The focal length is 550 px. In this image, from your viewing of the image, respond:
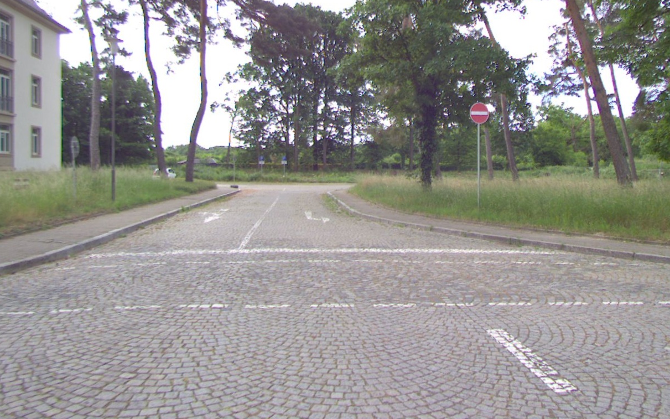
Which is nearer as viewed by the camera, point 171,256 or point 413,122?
point 171,256

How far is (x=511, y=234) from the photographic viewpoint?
41.4ft

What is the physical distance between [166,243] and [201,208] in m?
8.97

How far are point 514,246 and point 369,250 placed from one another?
328 centimetres

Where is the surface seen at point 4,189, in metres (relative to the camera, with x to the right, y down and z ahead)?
(-8.63, -0.52, 14.82)

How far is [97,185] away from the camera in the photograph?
2014cm

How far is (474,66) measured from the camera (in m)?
20.1

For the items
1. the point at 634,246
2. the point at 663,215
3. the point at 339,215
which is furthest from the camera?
the point at 339,215

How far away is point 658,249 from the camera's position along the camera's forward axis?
408 inches

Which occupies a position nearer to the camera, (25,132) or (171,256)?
(171,256)

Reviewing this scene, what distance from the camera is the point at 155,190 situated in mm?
25059

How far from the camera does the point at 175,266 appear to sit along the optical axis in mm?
8620

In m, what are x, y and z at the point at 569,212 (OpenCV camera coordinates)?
(5.72, 0.08, 13.12)

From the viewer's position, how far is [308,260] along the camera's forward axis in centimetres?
890

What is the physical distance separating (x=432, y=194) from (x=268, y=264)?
11.1 meters

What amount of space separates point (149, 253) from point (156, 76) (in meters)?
33.9

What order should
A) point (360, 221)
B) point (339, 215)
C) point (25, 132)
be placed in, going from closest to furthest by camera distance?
point (360, 221) < point (339, 215) < point (25, 132)

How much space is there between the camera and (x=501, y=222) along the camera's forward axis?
14.4m

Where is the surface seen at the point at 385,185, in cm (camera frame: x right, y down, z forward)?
(255, -115, 2715)

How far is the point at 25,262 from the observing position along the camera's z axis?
9.21m

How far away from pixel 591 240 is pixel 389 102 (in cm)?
1228

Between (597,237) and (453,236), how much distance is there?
3206mm

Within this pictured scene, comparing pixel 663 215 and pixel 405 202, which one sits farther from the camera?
pixel 405 202
